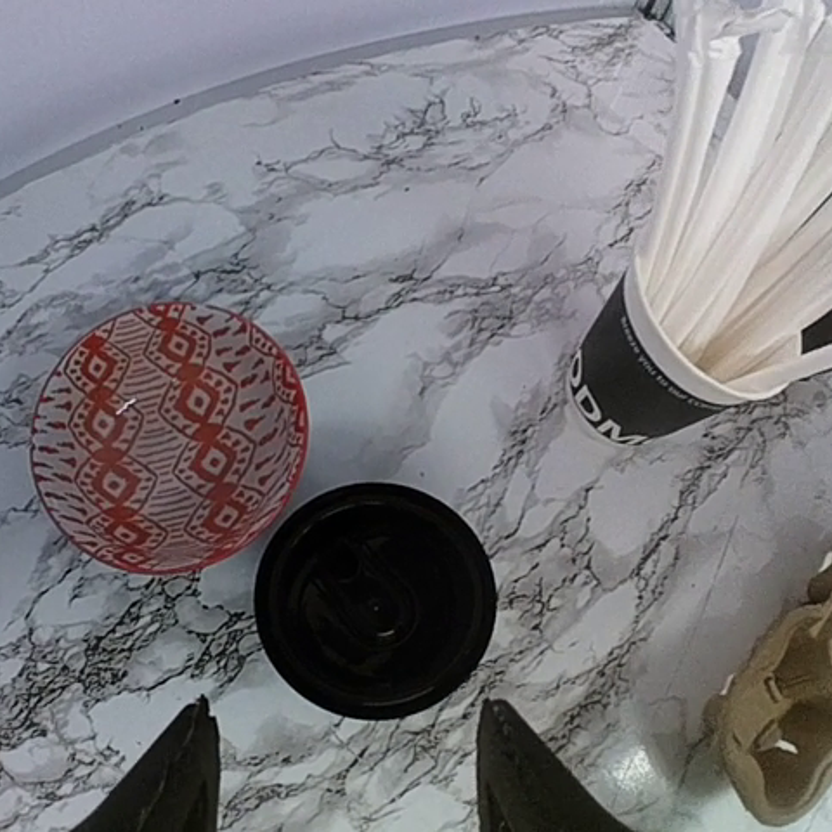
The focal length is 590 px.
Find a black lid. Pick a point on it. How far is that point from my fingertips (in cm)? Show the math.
Where the fingertips would meet: at (347, 732), depth ≈ 9.3 cm
Black lid: at (375, 593), depth ≈ 22.8 cm
Ahead = object depth − fingertip depth = 22.8 − 9.3 = 13.5 cm
Right of the fingertips ≈ 1.2 cm
Down from the fingertips ≈ 1.3 cm
Straight-line distance = √(ahead² + right² + down²) = √(13.5² + 1.2² + 1.3²) = 13.6 cm
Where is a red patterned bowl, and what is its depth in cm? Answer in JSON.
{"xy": [170, 429], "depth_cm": 27.6}
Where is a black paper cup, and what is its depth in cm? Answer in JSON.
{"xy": [637, 390], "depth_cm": 23.1}
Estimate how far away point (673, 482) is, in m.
0.289
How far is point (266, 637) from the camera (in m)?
0.202
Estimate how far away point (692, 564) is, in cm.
27.4
